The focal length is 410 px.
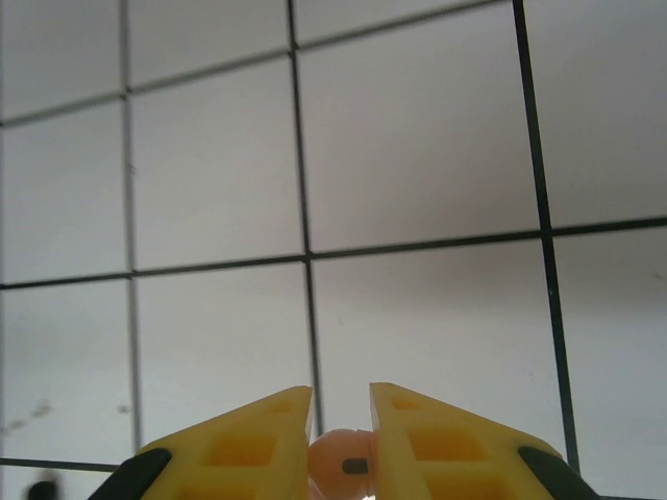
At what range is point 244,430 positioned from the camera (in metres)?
0.071

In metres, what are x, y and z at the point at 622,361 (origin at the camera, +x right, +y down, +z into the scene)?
(0.107, 0.040, 0.150)

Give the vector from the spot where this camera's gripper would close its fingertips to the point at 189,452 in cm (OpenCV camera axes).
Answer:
(-2.4, -0.4, -3.0)

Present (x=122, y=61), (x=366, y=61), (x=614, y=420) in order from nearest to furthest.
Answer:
(x=614, y=420) < (x=366, y=61) < (x=122, y=61)

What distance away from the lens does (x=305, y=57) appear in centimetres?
19.5

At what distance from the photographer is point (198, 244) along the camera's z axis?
0.676ft

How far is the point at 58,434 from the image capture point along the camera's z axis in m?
0.225

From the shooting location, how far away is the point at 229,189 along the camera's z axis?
203 mm

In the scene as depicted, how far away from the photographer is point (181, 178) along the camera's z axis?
0.211 meters

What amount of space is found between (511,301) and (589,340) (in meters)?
0.031

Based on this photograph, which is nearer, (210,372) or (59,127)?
(210,372)

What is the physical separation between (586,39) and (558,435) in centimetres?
15.4

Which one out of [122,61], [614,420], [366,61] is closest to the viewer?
[614,420]

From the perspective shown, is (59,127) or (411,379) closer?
(411,379)

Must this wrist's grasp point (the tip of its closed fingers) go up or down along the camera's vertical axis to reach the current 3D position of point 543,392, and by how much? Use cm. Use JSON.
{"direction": "down", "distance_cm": 1.9}

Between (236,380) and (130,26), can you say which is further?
(130,26)

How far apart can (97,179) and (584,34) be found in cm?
24.4

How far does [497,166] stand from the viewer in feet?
0.547

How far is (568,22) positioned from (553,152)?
53 mm

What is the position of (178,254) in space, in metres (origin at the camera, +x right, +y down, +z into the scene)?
(-0.079, 0.000, 0.209)

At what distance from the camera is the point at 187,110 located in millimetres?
213

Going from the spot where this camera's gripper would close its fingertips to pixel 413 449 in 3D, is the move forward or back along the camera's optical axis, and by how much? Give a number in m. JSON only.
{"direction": "back", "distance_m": 0.030}

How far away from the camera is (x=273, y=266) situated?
19.3 cm

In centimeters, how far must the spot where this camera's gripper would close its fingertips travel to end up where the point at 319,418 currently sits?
9.7

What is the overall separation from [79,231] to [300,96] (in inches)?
5.73

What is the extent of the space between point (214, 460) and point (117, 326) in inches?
7.07

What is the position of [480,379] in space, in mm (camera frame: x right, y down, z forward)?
(59, 50, 164)
